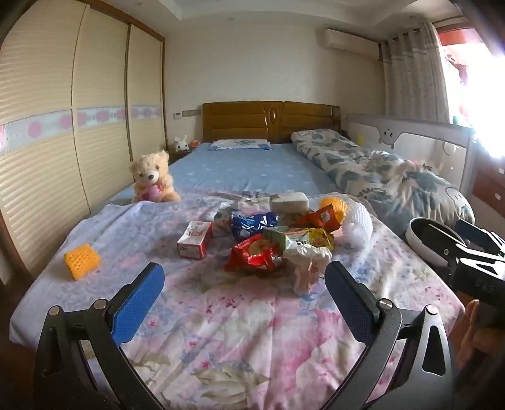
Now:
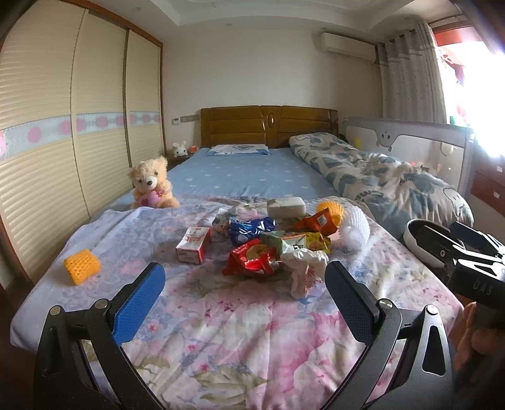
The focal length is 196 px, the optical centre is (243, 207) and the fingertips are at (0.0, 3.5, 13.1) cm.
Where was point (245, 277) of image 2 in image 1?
[247, 272]
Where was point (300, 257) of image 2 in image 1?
[303, 253]
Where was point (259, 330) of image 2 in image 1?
[261, 327]
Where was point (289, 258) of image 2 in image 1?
[292, 254]
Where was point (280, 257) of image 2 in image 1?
[283, 252]
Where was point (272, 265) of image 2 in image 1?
[275, 261]
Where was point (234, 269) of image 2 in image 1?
[236, 265]
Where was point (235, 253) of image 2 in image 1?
[237, 248]
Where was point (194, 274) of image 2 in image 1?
[196, 269]
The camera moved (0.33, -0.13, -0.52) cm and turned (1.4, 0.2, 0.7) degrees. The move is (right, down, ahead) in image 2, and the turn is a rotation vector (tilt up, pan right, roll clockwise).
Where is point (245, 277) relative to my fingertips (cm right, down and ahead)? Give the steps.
Match in image 1: (247, 272)
Lens distortion: small
With the camera's turn undone = (247, 272) rotated by (-1.4, -0.2, -0.7) degrees = (247, 277)
Parallax in x = 247 - 245 = 2 px, too small to triangulate
Depth by eye ~ 30.0 cm
Right of the camera ~ 0.4 cm
Down from the camera ~ 11.2 cm
From the fingertips = (right, down, depth) - fingertips = (0.4, 11.2, 30.0) - (0.0, 3.5, 13.1) = (0.4, 7.7, 16.9) cm
Would the fingertips close on that exact spot? no
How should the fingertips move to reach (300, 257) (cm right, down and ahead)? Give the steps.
Match in image 1: (303, 253)
Lens distortion: small
With the camera's turn undone = (303, 253) rotated by (-1.4, -0.2, -0.7) degrees = (303, 257)
Parallax in x = 303 - 300 = 3 px, too small to triangulate
Depth by eye ~ 25.0 cm
Right of the camera ~ 7.7 cm
Down from the camera ~ 6.8 cm
From the fingertips = (right, down, depth) - fingertips = (7.7, 6.8, 25.0) - (0.0, 3.5, 13.1) = (7.7, 3.3, 11.9) cm
Would the fingertips close on that exact spot? no
